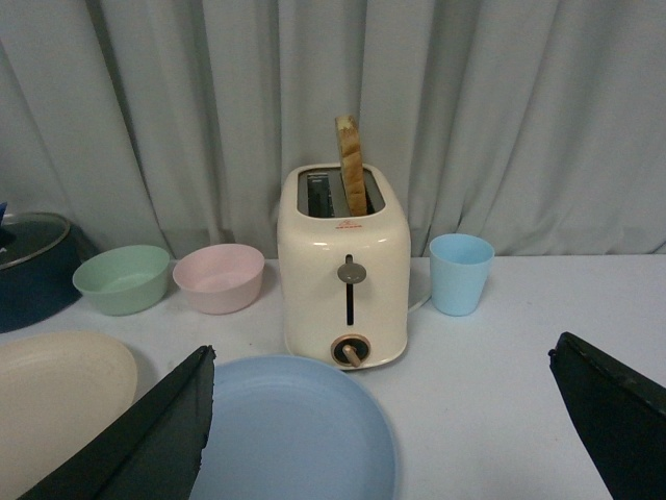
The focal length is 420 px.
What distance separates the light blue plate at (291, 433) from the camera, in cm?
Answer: 37.2 cm.
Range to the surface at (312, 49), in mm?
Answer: 453 mm.
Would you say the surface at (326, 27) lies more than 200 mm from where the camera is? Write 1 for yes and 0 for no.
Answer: 1
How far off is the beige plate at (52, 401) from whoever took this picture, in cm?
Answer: 40.8 cm.
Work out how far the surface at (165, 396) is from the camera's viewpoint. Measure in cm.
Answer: 8.2 cm.
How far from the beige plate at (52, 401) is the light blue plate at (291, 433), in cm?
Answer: 24.5 cm.
